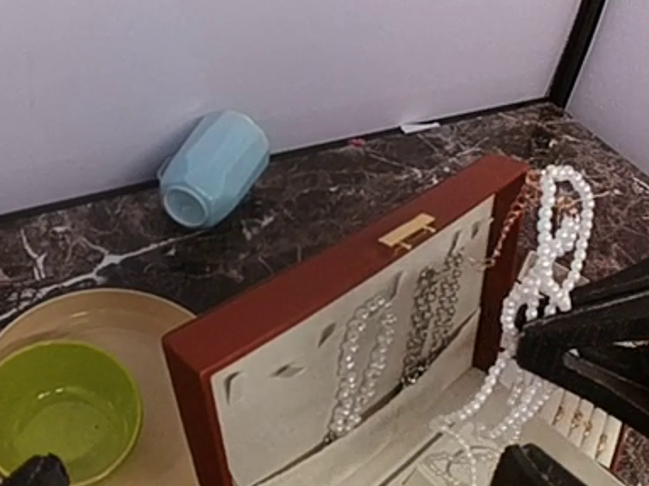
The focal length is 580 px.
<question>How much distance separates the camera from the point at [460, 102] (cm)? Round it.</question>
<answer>84 cm</answer>
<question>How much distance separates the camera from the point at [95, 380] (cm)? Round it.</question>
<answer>38 cm</answer>
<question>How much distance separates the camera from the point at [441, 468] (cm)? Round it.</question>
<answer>41 cm</answer>
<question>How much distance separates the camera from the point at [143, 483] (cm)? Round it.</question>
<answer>36 cm</answer>
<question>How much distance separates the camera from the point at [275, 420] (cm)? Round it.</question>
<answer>27 cm</answer>
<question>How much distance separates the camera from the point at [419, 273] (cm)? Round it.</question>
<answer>31 cm</answer>
